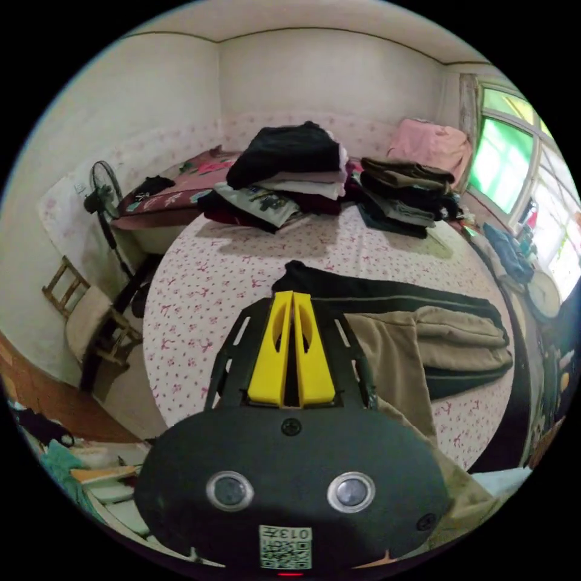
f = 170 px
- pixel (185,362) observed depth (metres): 0.299
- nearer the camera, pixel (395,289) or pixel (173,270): pixel (395,289)
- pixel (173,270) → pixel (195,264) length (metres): 0.079
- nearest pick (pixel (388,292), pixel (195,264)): pixel (388,292)
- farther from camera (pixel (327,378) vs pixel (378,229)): pixel (378,229)
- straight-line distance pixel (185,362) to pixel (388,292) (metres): 0.485
